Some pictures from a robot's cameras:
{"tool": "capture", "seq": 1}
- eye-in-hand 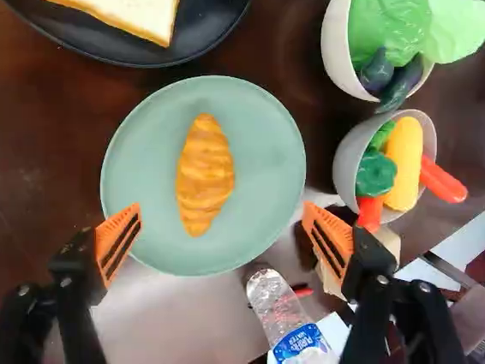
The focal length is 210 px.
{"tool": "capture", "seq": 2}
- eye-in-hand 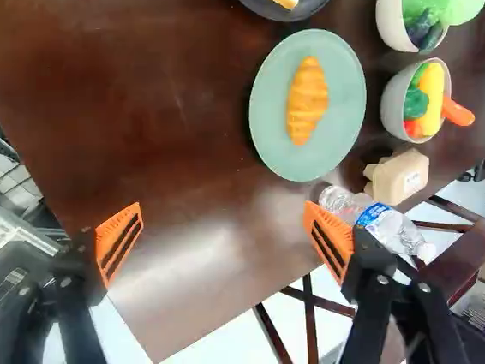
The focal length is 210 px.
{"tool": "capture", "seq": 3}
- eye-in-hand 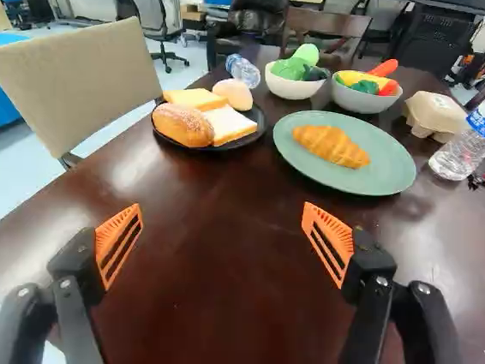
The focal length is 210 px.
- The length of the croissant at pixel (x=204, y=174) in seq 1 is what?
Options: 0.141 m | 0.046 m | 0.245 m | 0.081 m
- 0.141 m
